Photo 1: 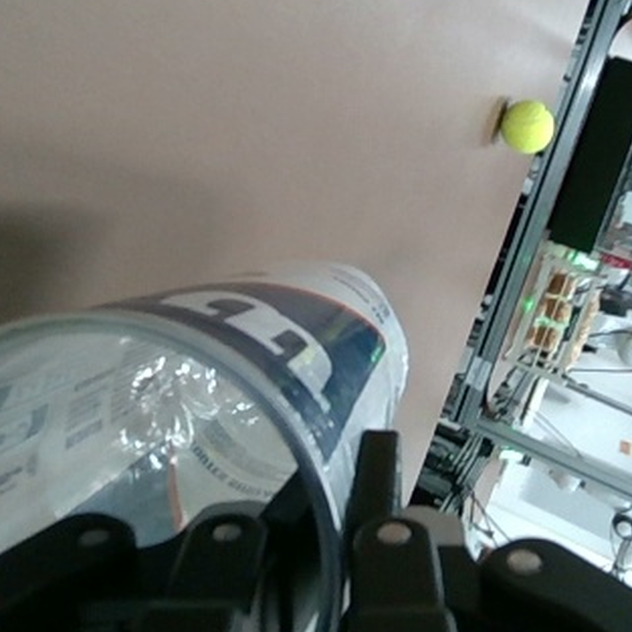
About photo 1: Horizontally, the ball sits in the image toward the right.
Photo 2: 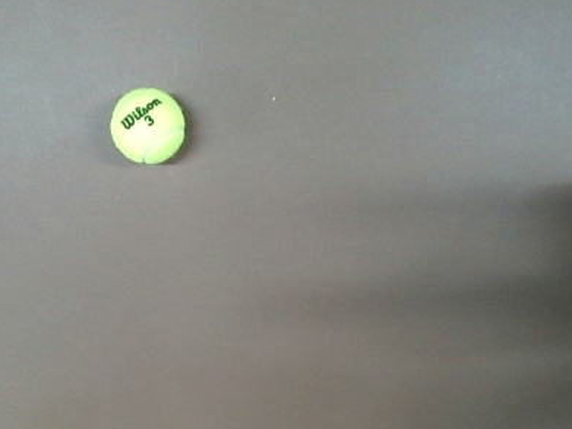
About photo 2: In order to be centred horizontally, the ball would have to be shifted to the right.
